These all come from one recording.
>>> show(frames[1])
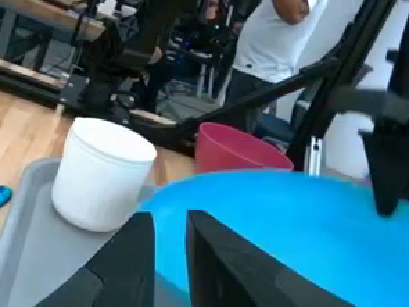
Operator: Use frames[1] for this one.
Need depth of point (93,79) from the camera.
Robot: 28.7 in
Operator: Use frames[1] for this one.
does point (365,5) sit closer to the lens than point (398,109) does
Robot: no
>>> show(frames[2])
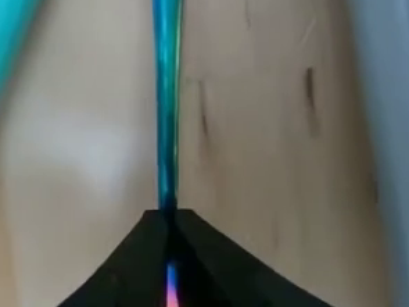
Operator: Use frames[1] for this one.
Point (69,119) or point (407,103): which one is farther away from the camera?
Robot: point (69,119)
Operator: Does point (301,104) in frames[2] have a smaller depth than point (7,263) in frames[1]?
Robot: yes
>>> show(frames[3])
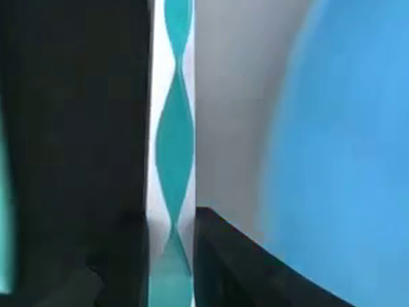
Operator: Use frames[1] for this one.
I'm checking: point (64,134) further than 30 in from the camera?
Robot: no
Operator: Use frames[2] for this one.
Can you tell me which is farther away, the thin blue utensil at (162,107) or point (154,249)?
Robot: the thin blue utensil at (162,107)
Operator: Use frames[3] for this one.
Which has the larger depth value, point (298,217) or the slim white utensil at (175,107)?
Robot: point (298,217)
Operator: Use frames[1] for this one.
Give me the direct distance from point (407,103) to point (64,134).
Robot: 17.6 in
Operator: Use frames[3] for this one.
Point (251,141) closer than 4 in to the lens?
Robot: no
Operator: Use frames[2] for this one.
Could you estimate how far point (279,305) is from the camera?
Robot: 2.5 in
